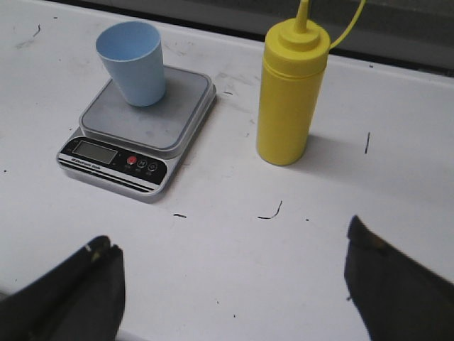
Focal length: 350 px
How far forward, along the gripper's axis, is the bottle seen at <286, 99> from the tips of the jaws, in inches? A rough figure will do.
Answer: 10 in
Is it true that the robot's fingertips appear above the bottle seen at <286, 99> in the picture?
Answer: No
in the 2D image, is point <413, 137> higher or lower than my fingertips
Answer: Higher
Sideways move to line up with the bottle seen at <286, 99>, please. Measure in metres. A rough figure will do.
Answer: Right: 0.06 m
